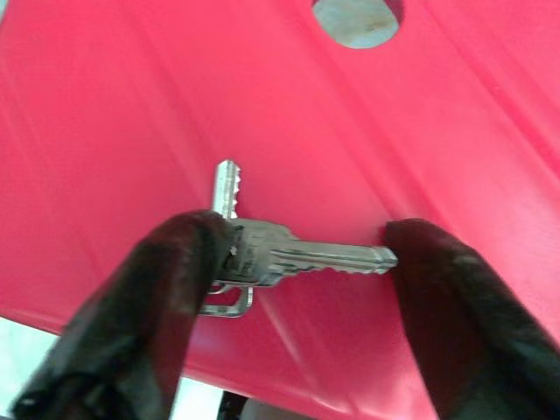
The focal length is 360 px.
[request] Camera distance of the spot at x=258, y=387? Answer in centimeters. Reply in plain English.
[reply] It's roughly 9.6 cm from the lens.
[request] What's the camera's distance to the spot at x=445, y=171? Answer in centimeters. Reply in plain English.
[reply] I'd say 10.4 cm.
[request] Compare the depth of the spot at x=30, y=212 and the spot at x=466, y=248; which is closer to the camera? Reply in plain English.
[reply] The spot at x=466, y=248, it seems.
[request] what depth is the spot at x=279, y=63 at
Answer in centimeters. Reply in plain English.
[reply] 11.7 cm from the camera.
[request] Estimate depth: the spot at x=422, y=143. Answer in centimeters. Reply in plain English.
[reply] 10.7 cm from the camera.
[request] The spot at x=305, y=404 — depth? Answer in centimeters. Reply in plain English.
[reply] The depth is 9.4 cm.
